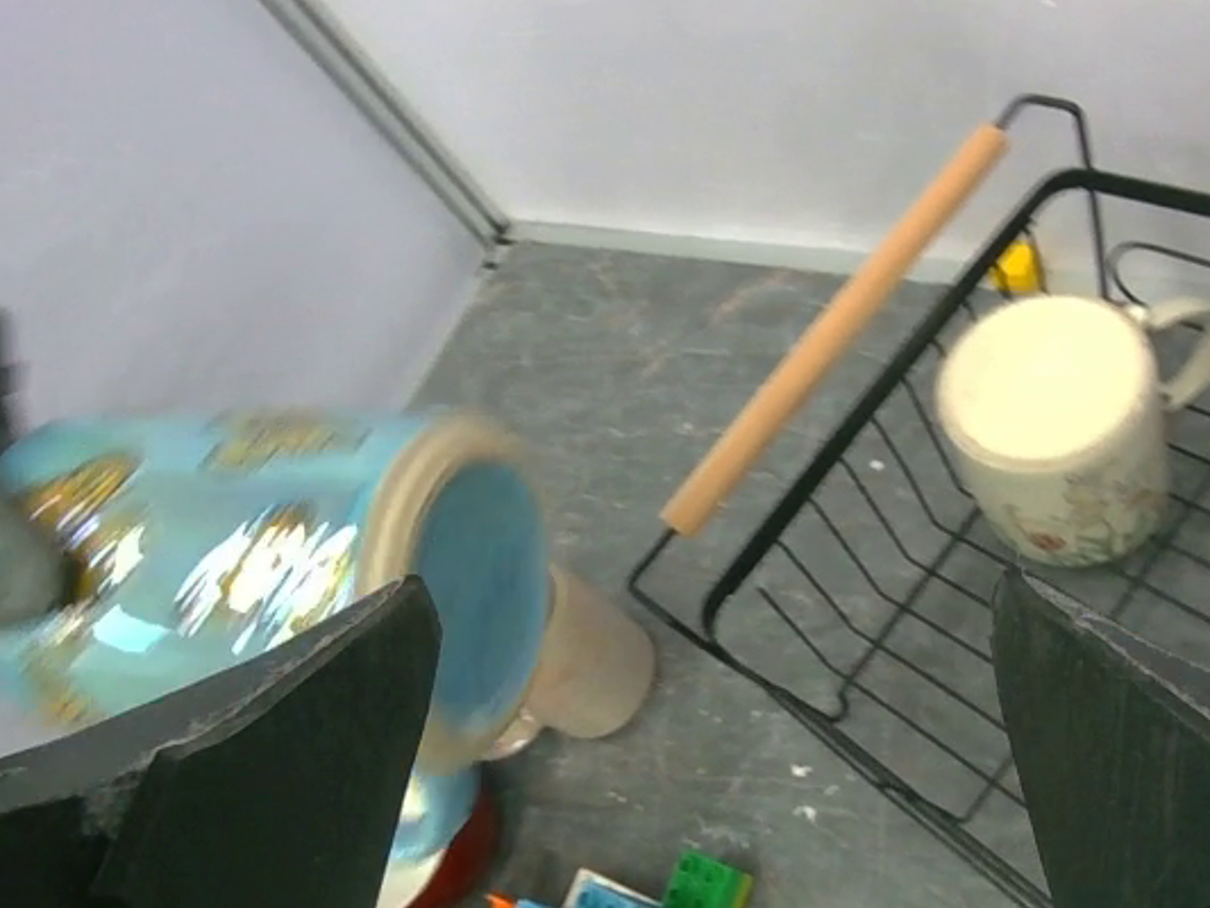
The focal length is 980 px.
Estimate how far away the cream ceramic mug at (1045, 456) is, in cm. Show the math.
Real span ≈ 12.9 cm
Opposite edges: (1011, 543), (1108, 303)
Apparent span = sqrt((1108 - 1011)^2 + (543 - 303)^2) = 259 px
Depth = focal length * real span / apparent span = 980 * 12.9 / 259 = 48.8 cm
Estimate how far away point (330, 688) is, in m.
0.11
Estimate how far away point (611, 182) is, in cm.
84.4
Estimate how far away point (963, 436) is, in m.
0.47
